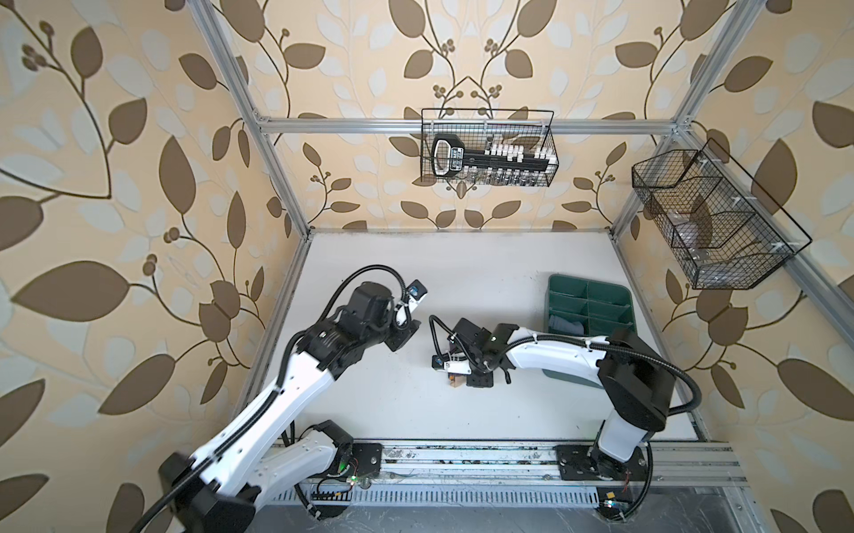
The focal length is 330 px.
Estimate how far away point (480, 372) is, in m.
0.734
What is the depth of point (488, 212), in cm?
119.7
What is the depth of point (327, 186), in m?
1.117
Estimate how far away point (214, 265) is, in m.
0.793
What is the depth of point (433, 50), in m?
0.803
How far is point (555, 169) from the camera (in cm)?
85.0
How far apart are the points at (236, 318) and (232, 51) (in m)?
0.676
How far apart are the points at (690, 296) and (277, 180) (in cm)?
128.7
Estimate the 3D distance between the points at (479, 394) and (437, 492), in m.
0.224
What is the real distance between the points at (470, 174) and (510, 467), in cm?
72.4
